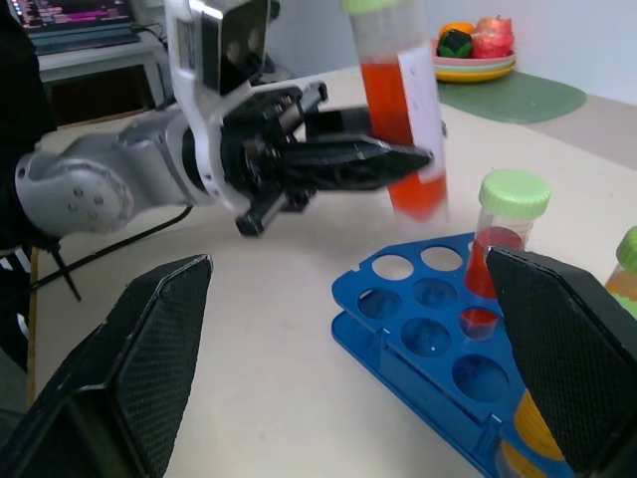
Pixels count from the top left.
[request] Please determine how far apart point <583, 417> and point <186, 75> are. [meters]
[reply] 0.191 m
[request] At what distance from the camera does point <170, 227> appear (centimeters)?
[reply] 38.9 cm
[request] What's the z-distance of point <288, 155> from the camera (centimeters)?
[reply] 21.5 cm
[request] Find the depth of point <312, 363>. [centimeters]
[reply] 26.8 cm
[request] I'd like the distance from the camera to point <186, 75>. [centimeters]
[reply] 18.4 cm
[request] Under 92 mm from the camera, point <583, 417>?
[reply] yes
